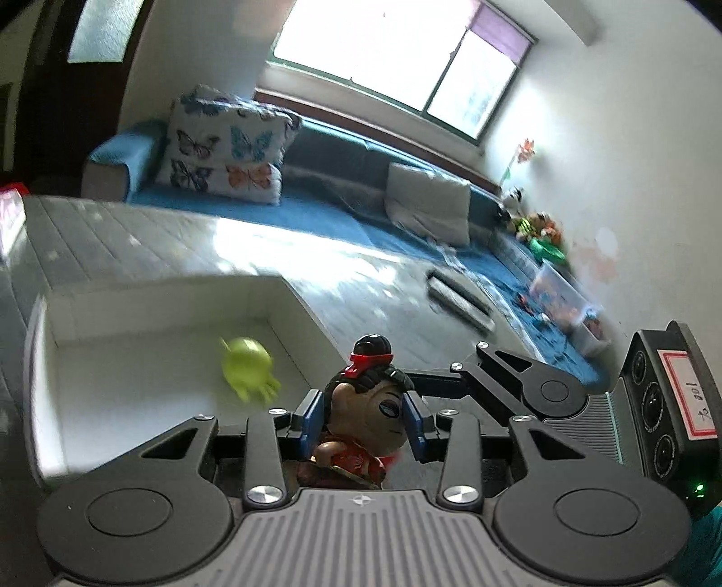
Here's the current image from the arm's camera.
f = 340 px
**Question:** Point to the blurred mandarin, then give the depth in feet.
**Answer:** There isn't a blurred mandarin in this view.

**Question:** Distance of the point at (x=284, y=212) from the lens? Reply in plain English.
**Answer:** Around 4.7ft.

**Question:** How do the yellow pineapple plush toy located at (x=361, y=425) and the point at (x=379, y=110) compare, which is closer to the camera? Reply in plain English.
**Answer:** I can't see the yellow pineapple plush toy here.

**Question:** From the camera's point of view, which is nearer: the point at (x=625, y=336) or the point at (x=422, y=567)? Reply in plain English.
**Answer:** The nearer one is the point at (x=422, y=567).

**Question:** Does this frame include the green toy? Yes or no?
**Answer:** yes

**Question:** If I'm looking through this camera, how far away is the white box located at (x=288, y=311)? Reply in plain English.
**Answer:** The depth is 1.2ft.

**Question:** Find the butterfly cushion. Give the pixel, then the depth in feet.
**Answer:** (x=225, y=149), 4.3ft

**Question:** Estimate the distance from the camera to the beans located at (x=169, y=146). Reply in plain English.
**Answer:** I can't find the beans in this picture.

